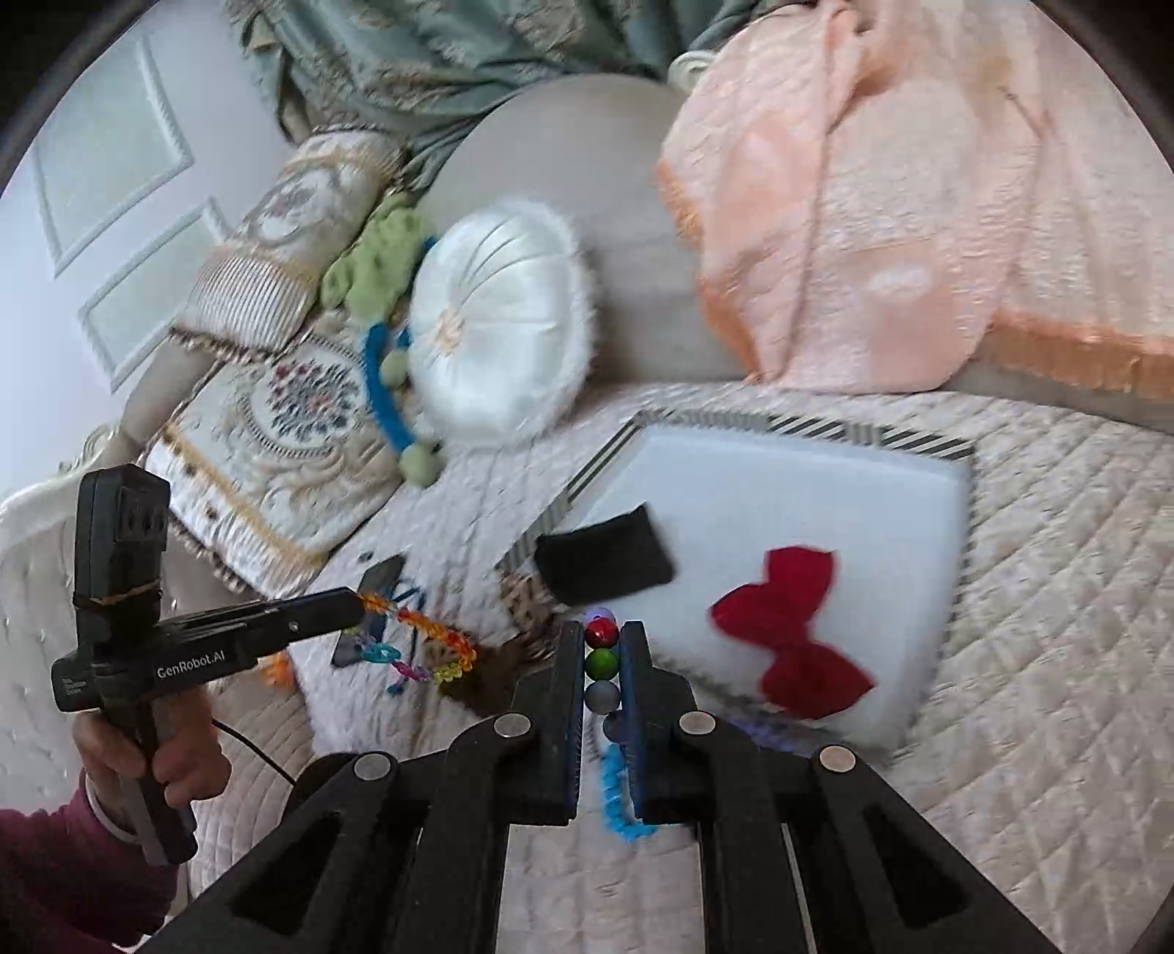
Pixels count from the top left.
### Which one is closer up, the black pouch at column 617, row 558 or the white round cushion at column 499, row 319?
The black pouch

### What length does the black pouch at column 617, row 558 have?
About 3.7 in

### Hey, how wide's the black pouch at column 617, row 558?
About 2.2 in

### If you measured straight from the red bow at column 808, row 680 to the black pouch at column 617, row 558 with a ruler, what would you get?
About 6.4 in

